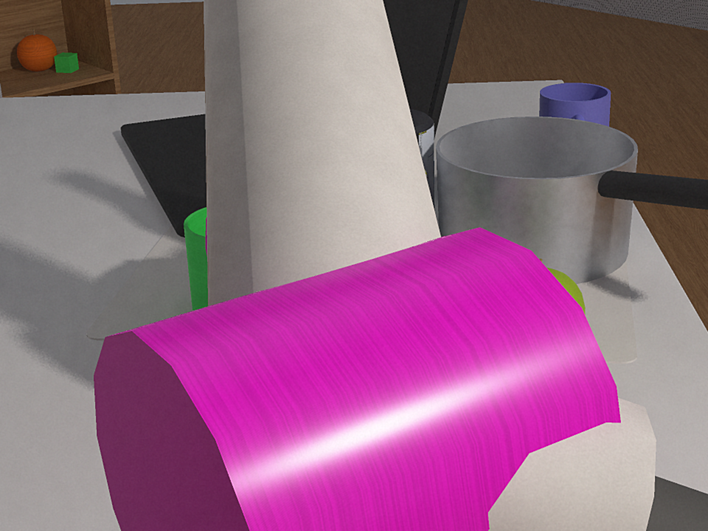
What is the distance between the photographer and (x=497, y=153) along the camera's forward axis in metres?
1.09

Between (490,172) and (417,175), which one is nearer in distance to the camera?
(417,175)

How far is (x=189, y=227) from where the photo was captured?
35.92 inches

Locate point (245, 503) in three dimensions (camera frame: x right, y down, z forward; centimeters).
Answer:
(-2.3, 5.0, 25.0)

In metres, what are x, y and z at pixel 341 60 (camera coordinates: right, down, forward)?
(-0.004, -0.069, 0.398)

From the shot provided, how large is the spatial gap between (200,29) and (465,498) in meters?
4.78

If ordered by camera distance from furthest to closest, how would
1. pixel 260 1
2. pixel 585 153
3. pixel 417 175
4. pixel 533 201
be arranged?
pixel 585 153 > pixel 533 201 > pixel 260 1 > pixel 417 175

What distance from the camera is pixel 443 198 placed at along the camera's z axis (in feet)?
3.28

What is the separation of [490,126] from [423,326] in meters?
0.81

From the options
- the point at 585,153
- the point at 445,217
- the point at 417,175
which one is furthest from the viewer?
the point at 585,153

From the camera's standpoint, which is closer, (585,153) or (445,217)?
(445,217)

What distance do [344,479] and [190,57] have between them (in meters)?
4.33

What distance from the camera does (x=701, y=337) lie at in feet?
2.90

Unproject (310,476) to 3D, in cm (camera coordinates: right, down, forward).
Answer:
(-0.9, 4.6, 25.8)

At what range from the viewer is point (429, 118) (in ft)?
3.41

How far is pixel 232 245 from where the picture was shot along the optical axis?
345 millimetres

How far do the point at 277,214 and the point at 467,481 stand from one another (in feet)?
0.34

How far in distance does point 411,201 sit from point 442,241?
0.03m

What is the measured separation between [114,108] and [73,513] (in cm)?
88.3

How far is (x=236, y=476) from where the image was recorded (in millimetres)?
251

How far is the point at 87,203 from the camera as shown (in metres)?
1.19

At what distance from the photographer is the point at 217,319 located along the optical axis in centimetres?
28.4
